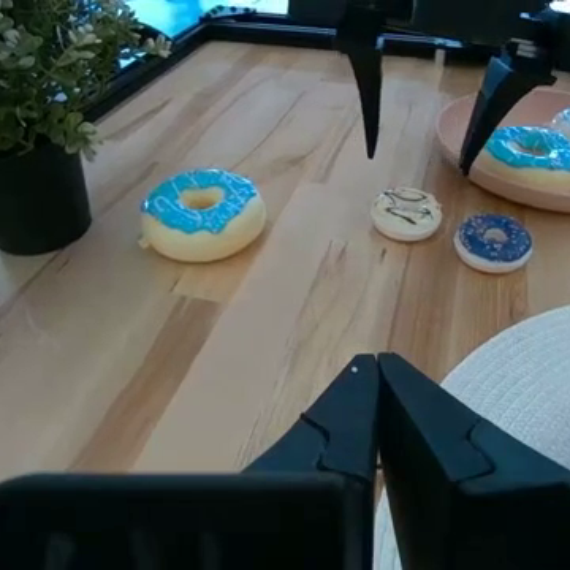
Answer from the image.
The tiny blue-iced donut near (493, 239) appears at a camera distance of 32.5cm.
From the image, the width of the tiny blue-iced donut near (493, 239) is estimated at 4.7cm.
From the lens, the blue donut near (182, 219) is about 31.7cm away.
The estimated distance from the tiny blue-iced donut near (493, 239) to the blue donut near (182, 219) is 19.5cm.
